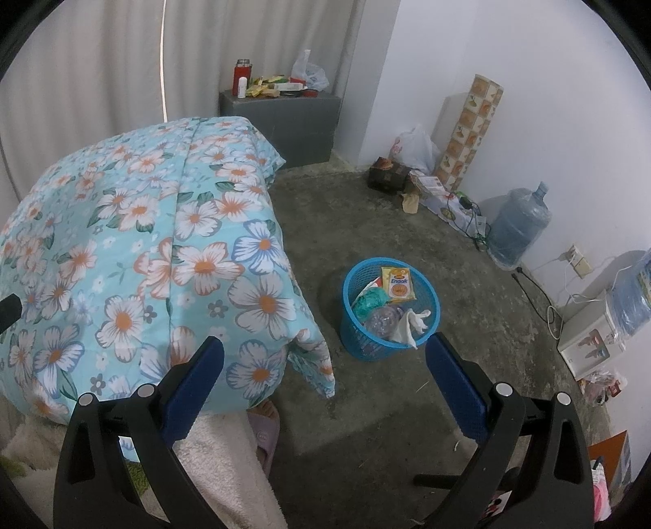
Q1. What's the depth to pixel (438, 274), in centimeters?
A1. 95.0 centimeters

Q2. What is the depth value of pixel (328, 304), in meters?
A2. 0.793 meters

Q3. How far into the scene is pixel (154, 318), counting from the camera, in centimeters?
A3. 18.0 centimeters

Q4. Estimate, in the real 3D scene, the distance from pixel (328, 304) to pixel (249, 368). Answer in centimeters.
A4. 60.4 centimeters

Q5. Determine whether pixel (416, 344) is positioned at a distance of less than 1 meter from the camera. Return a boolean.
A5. True

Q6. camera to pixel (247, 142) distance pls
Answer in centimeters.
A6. 41.5 centimeters

